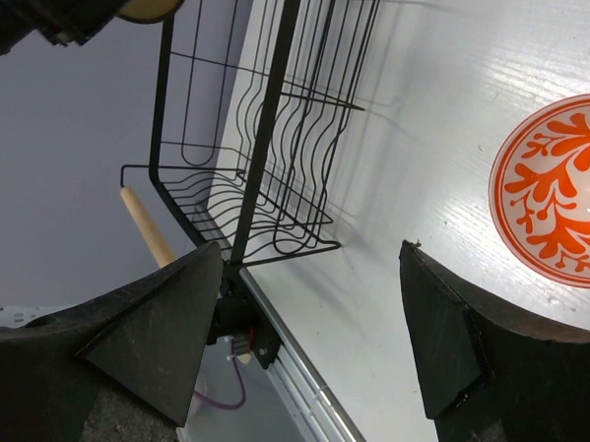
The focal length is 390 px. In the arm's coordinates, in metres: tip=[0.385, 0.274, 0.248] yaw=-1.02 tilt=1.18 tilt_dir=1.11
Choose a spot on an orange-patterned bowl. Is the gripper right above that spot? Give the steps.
Orange-patterned bowl: pixel (558, 195)
Where the gripper would land: (533, 235)
Offset right in the picture ≈ 0.008 m
Offset up in the picture ≈ 0.028 m
Picture right, in the arm's axes = (cos(yaw), sin(yaw)) = (cos(-1.02), sin(-1.02)) = (0.523, -0.852)
Picture up, in the arm's axes = (-sin(yaw), cos(yaw)) = (0.852, 0.523)
Move = offset right × picture right + offset up × picture up = 0.008 × (0.523, -0.852) + 0.028 × (0.852, 0.523) = (0.028, 0.008) m
Target = tip + move = (0.385, 0.274) + (0.028, 0.008) = (0.413, 0.282) m
Length of the move = √(0.028² + 0.008²) = 0.029 m
Lined up (within 0.02 m)? 0.029 ≥ 0.02, so no
